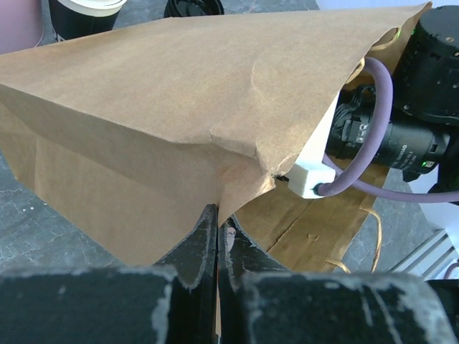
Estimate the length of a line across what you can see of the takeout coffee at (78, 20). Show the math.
Actual size ≈ 7.4 cm
Opposite edges: (51, 20), (115, 20)
Size in pixels = 115 - 51 = 64 px
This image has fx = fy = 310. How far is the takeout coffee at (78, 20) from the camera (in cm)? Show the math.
Distance from the camera = focal length × actual size / size in pixels = 310 × 7.4 / 64 = 35.8 cm
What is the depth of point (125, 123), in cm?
14.9
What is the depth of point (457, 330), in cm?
39.1
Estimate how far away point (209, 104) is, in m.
0.14
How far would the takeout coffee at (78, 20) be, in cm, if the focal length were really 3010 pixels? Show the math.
Distance from the camera = focal length × actual size / size in pixels = 3010 × 7.4 / 64 = 348.0 cm
